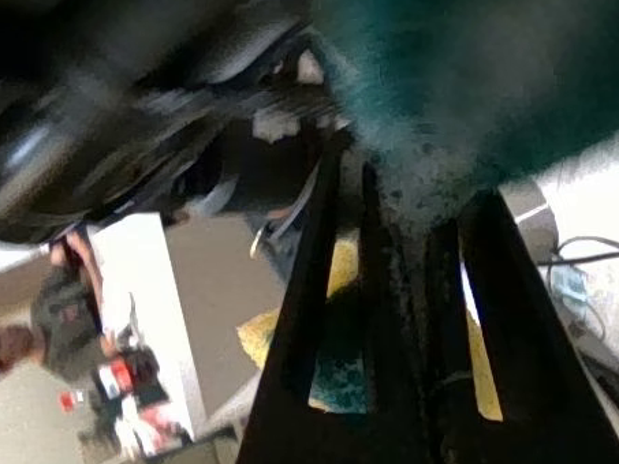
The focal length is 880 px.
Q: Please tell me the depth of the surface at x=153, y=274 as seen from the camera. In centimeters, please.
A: 155.7 cm
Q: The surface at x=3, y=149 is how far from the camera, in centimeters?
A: 20.6 cm
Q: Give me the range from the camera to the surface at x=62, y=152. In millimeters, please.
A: 208 mm
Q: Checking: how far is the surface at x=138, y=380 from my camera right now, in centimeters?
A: 173.7 cm
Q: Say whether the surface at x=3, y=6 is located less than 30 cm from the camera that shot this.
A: yep
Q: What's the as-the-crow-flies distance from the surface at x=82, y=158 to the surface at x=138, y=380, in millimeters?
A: 1581 mm
